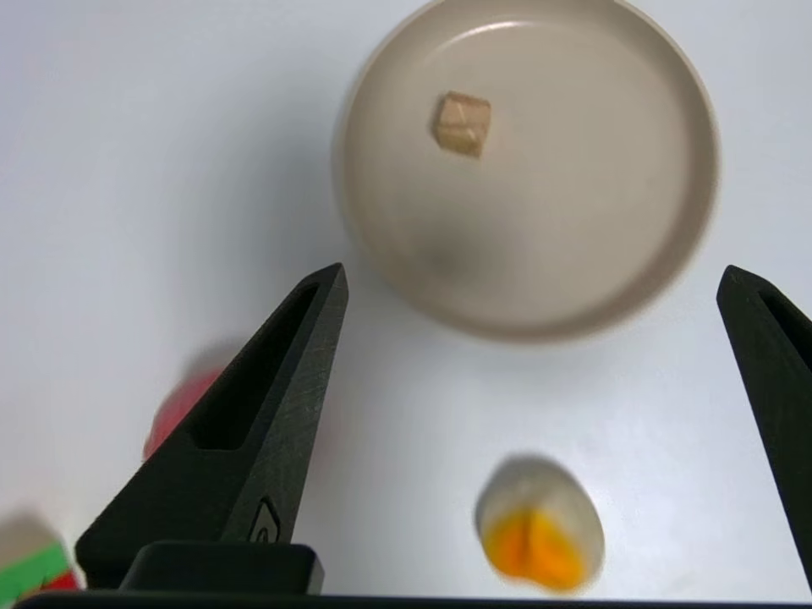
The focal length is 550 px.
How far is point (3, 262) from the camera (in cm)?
33.2
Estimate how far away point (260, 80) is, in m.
0.349
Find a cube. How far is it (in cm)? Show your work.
Pixel: (462, 125)
Opposite edges: (453, 152), (468, 95)
Size in pixels = √((468 - 453)² + (152 - 95)²) = 59 px
Physical size ≈ 3.4 cm
Depth = focal length × physical size / size in pixels = 550 × 3.4 / 59 = 31.7 cm
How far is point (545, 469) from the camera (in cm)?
32.4
